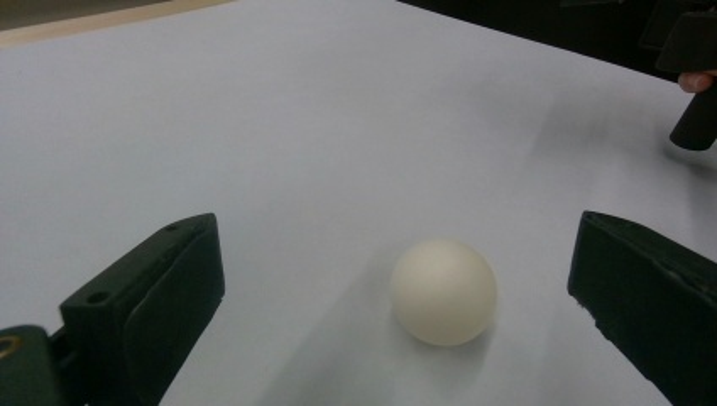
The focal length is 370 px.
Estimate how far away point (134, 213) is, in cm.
18.2
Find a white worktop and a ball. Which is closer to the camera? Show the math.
White worktop: at (254, 119), depth: about 25.3 cm
Ball: at (442, 290), depth: about 13.1 cm
Depths: 13.1 < 25.3
Answer: ball
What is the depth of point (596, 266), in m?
0.076
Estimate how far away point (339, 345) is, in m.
0.145
